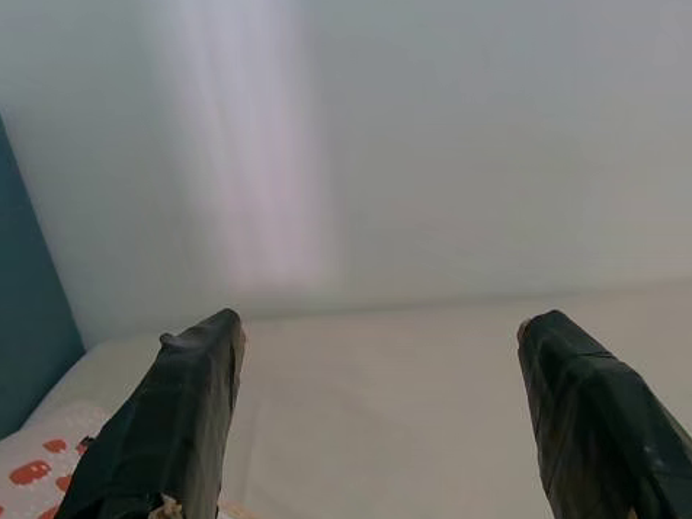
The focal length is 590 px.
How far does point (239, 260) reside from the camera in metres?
1.018

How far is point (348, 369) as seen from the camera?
0.872 meters

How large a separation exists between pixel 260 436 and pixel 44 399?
16.01 inches

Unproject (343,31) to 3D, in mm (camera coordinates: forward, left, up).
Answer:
(881, 4, 341)

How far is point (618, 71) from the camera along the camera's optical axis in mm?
881

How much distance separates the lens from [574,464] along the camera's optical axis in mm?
82

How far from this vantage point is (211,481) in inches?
3.24

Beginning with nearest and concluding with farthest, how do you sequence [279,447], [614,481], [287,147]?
1. [614,481]
2. [279,447]
3. [287,147]

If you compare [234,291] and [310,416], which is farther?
[234,291]

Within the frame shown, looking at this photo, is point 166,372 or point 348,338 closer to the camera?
point 166,372

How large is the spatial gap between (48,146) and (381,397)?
67.0cm

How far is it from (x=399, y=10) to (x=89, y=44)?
0.476 meters

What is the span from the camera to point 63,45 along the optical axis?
2.934 ft

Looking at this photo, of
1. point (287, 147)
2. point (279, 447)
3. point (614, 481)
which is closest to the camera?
point (614, 481)

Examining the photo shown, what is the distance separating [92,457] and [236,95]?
35.78 inches

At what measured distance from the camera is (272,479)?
70.1 cm

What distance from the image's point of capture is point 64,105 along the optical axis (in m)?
0.926

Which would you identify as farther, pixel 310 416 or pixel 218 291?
pixel 218 291

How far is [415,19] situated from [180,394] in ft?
2.902

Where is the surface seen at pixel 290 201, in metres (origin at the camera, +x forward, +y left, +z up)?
(0.976, 0.093, 0.097)

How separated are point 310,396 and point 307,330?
179 mm

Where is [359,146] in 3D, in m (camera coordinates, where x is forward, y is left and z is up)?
(0.939, -0.021, 0.180)

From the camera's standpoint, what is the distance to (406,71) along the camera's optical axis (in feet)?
2.941
